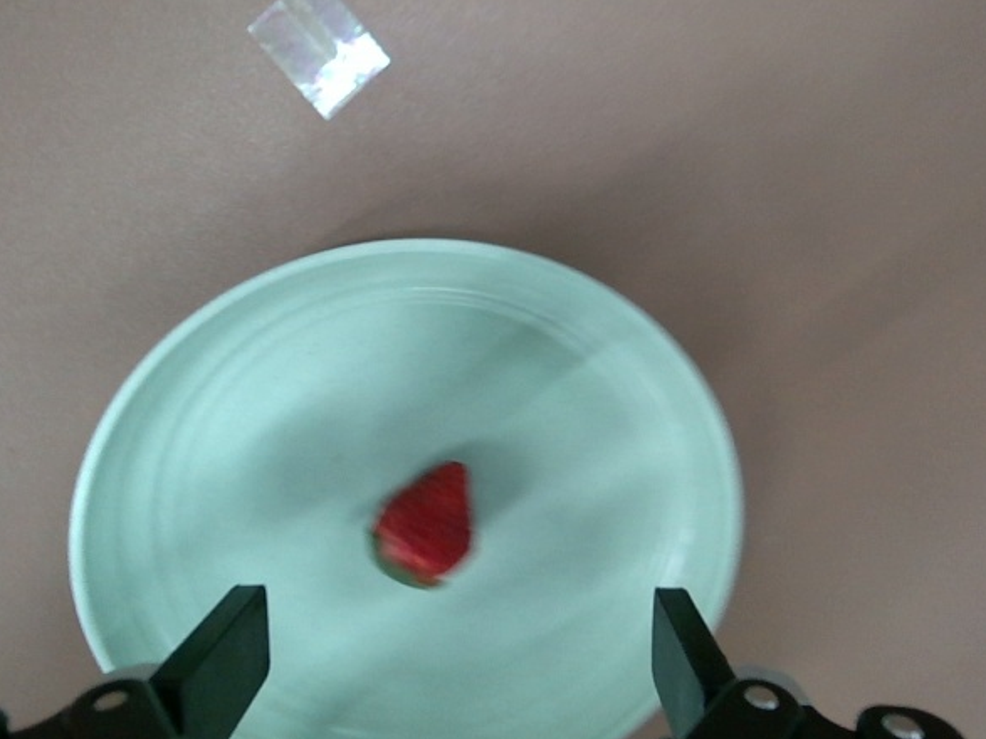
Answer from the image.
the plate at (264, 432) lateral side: left
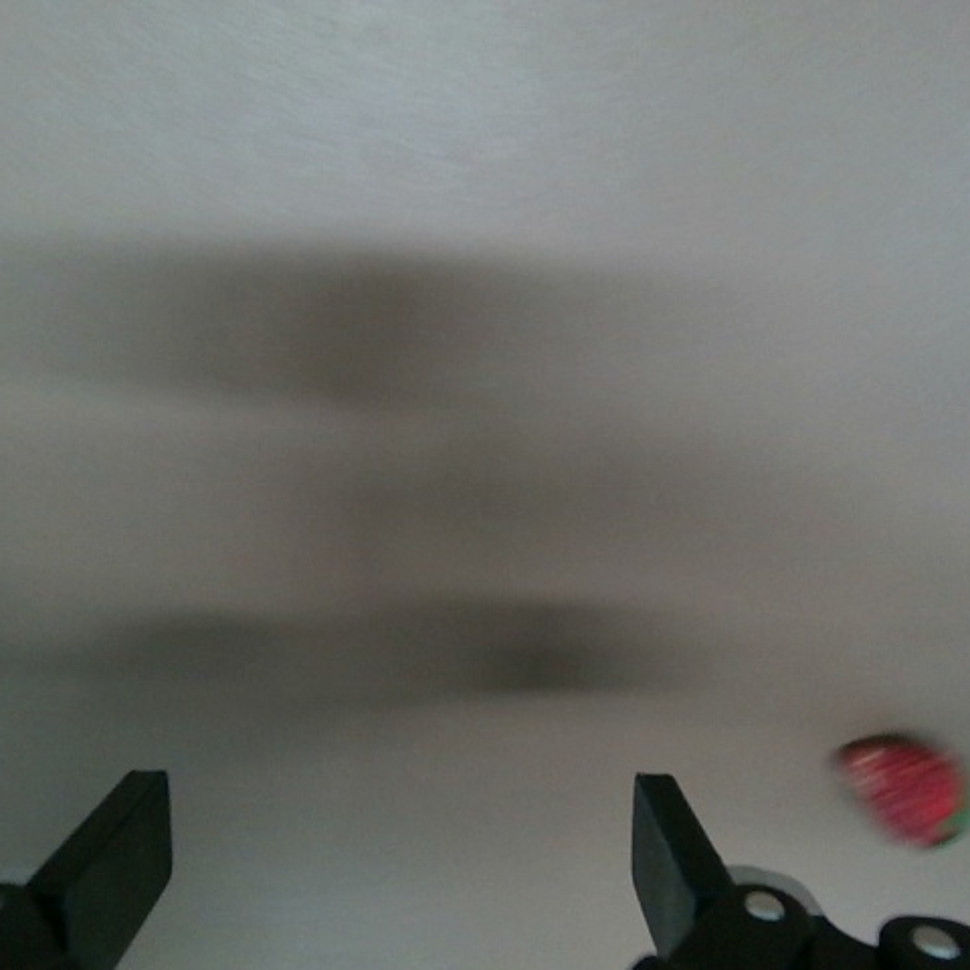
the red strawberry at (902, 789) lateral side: right
